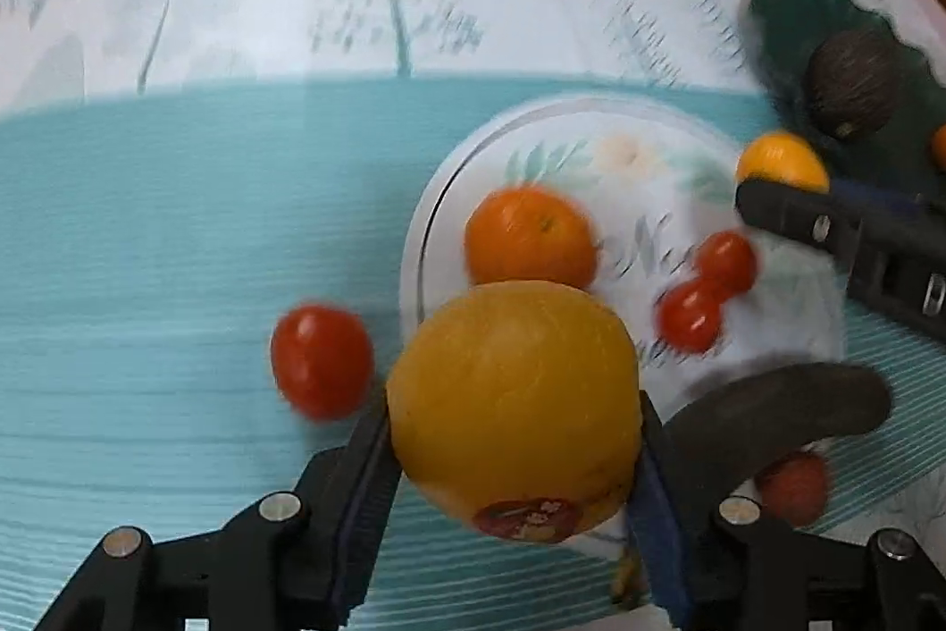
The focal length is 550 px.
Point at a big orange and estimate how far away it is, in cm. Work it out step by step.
Position in the image: (522, 235)
Opposite edges: (464, 232), (594, 238)
Apparent span = √((594 - 464)² + (238 - 232)²) = 130 px
Real span ≈ 4.1 cm
Depth = focal length · real span / apparent span = 550 · 4.1 / 130 = 17.3 cm
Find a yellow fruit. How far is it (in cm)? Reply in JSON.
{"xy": [512, 400], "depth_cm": 9.1}
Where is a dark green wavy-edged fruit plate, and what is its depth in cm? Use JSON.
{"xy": [795, 12], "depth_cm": 31.5}
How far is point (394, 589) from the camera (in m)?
0.147
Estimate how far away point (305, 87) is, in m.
0.217
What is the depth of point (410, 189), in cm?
20.6
